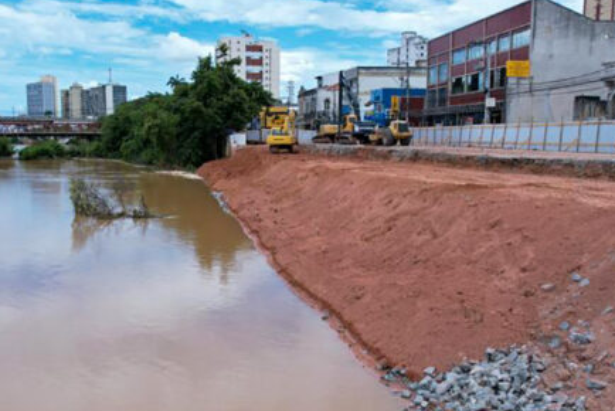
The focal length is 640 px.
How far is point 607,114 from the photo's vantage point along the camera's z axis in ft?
143

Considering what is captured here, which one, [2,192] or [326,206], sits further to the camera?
[2,192]

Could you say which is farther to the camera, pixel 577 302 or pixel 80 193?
pixel 80 193

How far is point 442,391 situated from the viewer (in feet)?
29.4

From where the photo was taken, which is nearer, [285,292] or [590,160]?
[285,292]

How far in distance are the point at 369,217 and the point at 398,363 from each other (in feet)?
29.4

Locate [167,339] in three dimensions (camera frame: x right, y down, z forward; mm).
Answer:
(-2605, 2502, 11567)

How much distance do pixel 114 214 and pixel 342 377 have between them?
1927cm

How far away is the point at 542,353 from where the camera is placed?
896cm

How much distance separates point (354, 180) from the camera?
950 inches

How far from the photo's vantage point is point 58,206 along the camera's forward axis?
33391 mm

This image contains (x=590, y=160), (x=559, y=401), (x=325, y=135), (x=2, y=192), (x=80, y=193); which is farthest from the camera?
(x=325, y=135)

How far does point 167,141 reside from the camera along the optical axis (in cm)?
5963

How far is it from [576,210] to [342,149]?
94.3ft

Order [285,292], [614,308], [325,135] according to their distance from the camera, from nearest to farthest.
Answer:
[614,308], [285,292], [325,135]

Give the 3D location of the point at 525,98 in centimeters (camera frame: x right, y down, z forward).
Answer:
(1652, -814, 5238)

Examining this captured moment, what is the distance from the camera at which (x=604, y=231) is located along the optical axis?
11.2m

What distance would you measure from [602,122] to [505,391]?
87.3ft

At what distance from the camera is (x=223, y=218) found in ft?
95.0

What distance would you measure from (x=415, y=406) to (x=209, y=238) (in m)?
15.2

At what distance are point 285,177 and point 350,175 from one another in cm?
845

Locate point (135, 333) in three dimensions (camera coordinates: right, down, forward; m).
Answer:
(-3.30, 2.46, 11.80)

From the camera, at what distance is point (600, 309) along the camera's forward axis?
938 cm
